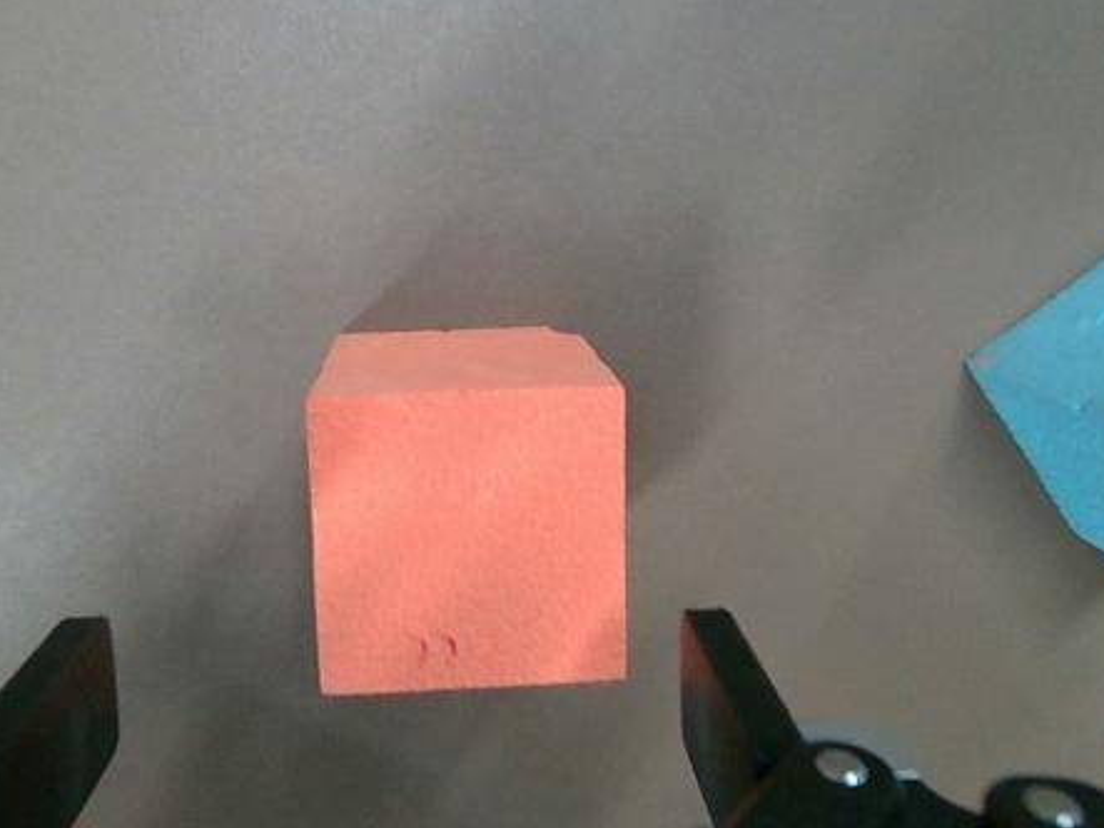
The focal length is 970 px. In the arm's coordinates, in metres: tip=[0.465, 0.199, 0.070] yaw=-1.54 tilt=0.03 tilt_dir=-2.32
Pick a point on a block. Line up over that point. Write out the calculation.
Block: pixel (467, 450)
Spot straight below the gripper: (404, 571)
Error right in the picture ≈ 0.013 m
Error up in the picture ≈ 0.024 m
Picture right, in the arm's axes = (cos(yaw), sin(yaw)) = (cos(-1.54), sin(-1.54)) = (0.031, -1.000)
Picture up, in the arm's axes = (-sin(yaw), cos(yaw)) = (1.000, 0.031)
Move = error right × picture right + error up × picture up = 0.013 × (0.031, -1.000) + 0.024 × (1.000, 0.031) = (0.024, -0.012) m
Goal = tip + move = (0.465, 0.199) + (0.024, -0.012) = (0.489, 0.187) m
Length of the move = √(0.024² + (-0.012)²) = 0.027 m
Lined up to begin with (within 0.02 m)? 0.027 ≥ 0.02, so no
